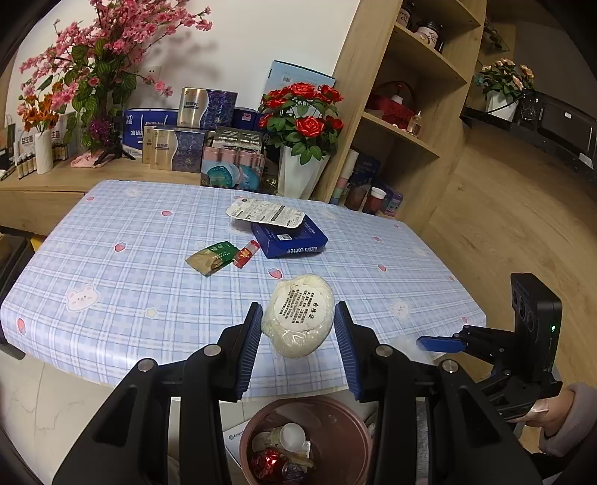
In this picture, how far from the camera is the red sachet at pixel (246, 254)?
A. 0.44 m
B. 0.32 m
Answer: A. 0.44 m
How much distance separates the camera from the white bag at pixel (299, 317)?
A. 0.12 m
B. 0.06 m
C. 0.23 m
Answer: A. 0.12 m
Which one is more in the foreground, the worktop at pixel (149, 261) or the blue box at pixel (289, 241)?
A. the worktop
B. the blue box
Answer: A. the worktop
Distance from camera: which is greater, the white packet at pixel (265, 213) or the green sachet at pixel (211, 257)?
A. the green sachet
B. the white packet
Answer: B. the white packet
